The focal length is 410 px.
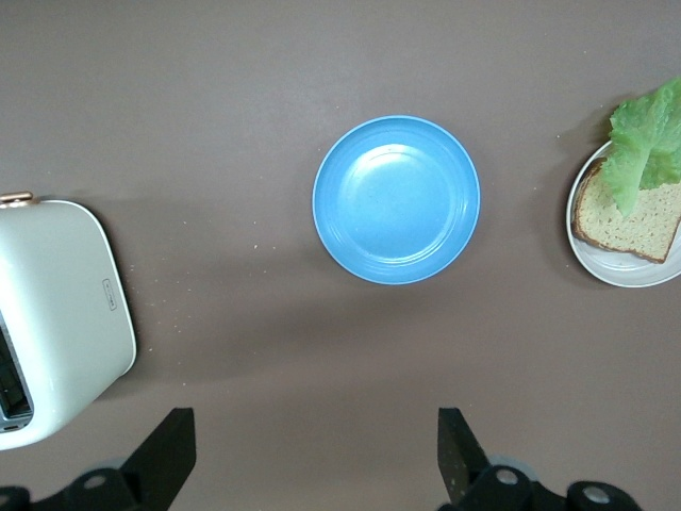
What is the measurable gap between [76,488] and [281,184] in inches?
16.79

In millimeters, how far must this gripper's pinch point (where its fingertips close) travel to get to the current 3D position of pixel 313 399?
420

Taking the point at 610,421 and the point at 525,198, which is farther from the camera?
the point at 610,421

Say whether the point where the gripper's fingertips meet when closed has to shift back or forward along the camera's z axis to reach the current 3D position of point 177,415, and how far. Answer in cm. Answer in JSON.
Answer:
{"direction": "back", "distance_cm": 2.1}

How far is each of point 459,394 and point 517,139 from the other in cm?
34.3

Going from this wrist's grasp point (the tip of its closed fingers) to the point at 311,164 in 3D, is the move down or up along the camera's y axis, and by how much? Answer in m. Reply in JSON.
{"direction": "up", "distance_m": 0.177}

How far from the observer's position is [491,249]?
1.725 ft

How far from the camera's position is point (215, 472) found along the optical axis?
1.912 feet

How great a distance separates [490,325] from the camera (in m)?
0.547

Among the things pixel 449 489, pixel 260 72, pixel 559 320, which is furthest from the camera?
pixel 559 320

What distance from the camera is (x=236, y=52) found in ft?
1.535

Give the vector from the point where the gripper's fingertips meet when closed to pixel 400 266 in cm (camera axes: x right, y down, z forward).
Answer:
(8.1, -5.4, 35.0)

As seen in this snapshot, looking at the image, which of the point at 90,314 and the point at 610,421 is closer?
the point at 90,314

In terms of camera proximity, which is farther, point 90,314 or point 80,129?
point 80,129

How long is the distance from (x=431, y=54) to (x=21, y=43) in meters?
0.462

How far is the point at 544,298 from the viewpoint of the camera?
21.33 inches

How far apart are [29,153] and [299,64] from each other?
336mm

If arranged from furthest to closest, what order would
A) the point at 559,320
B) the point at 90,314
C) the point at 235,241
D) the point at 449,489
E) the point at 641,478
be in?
the point at 641,478
the point at 559,320
the point at 235,241
the point at 90,314
the point at 449,489

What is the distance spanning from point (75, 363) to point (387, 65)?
46.1cm

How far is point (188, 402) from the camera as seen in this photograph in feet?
1.833

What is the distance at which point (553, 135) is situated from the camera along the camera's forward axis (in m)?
0.498

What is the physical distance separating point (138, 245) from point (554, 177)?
0.524m

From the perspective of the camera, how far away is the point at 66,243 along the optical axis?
424mm

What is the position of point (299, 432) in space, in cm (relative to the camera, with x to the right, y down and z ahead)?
(-6.2, 24.1, 57.3)

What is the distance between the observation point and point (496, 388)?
567 mm

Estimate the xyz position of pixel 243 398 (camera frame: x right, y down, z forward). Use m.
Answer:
(-0.137, 0.189, 0.560)

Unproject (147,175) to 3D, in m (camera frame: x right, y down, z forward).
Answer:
(-0.237, -0.102, 0.493)
